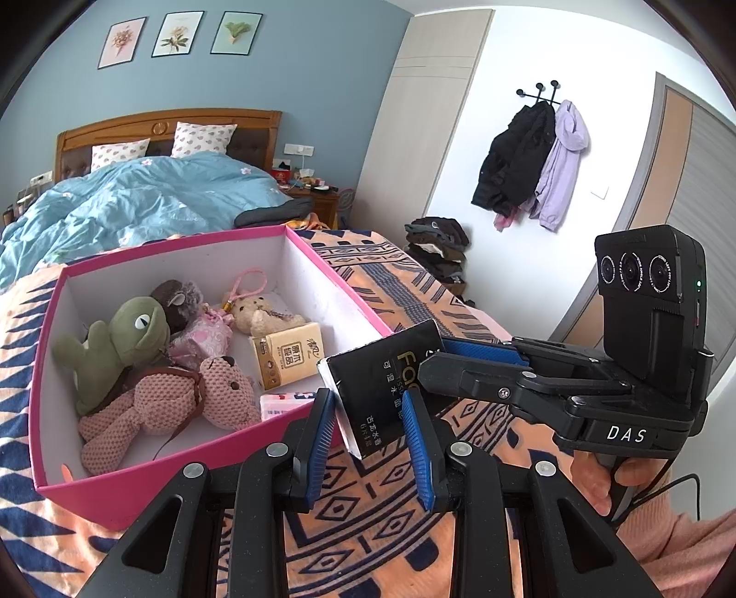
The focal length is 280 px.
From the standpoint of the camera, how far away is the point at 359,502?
213 millimetres

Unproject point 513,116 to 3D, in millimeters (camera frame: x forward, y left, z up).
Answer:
(1128, -813, 1183)

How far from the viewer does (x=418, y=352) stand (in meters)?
0.135

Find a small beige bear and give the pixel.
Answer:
(262, 313)

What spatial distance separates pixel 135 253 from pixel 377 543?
0.365 m

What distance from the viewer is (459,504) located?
6.3cm

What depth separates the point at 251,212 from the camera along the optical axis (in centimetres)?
78.0

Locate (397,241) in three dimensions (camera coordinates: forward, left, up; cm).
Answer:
(212.3, -21.0, 64.2)

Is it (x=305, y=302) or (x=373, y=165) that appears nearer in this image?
(x=305, y=302)

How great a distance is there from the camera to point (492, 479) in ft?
0.207

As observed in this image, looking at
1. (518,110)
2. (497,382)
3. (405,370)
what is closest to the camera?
(497,382)

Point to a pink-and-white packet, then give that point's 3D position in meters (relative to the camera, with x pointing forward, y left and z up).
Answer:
[283, 402], at (0.208, 0.067, -0.060)

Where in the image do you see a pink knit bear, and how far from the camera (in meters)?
[183, 395], 0.186 meters

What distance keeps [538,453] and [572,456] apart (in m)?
0.070

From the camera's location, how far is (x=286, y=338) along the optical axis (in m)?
0.266

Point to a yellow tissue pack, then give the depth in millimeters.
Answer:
[290, 354], 269 millimeters

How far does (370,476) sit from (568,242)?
56.13 inches

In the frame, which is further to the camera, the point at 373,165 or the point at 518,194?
the point at 373,165

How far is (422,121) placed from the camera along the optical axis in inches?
64.42

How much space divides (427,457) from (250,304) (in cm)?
28.5

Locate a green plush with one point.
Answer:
[120,340]

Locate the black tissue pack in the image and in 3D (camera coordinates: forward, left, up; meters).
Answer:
[391, 382], at (0.125, -0.010, -0.026)

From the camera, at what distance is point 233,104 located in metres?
1.364
